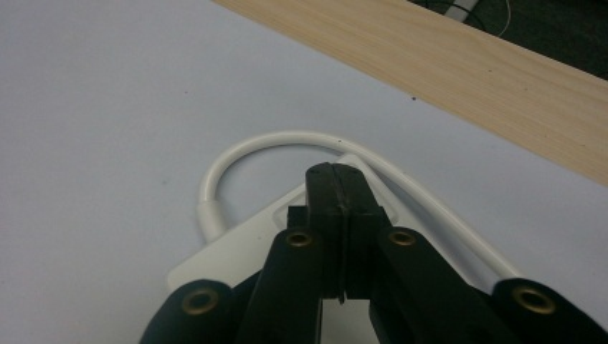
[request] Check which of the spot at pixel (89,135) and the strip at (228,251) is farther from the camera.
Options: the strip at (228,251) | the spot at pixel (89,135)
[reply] the spot at pixel (89,135)
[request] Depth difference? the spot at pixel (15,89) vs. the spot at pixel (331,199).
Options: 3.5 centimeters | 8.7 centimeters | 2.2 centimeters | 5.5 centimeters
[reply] 8.7 centimeters
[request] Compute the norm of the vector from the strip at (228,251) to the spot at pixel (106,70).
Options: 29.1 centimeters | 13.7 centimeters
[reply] 13.7 centimeters
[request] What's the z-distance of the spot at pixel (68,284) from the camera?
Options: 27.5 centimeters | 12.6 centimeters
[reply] 12.6 centimeters
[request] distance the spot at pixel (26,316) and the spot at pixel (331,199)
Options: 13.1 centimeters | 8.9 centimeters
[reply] 13.1 centimeters
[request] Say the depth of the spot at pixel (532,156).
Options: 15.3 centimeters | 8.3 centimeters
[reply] 15.3 centimeters
